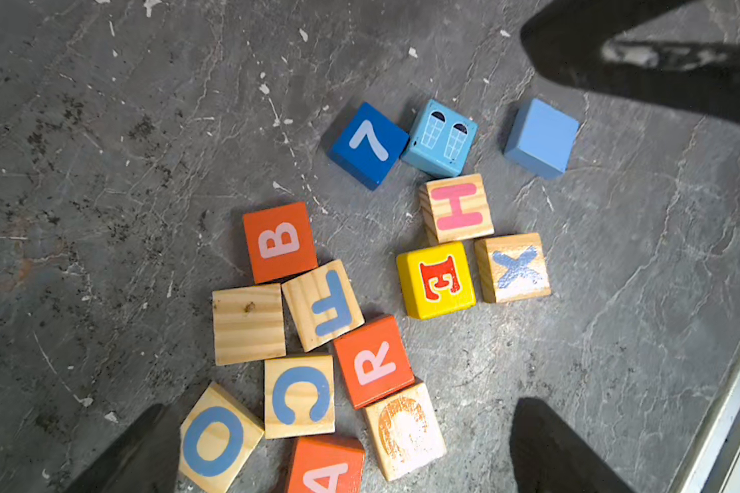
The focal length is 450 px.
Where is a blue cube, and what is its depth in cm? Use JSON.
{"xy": [544, 133], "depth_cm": 23.7}
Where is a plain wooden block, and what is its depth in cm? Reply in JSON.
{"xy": [248, 312], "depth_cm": 19.5}
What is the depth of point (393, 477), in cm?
19.0
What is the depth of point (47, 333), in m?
0.193
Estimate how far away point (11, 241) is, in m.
0.198
